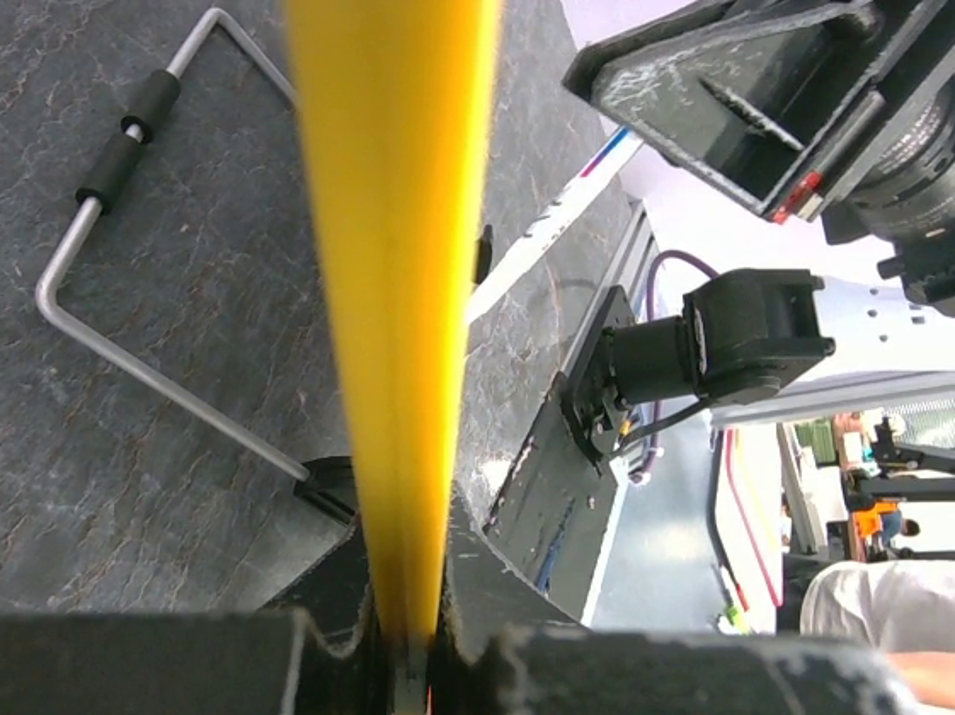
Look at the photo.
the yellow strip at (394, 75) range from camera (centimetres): 3.6
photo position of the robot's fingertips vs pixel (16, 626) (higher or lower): higher
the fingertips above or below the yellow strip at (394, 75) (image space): below
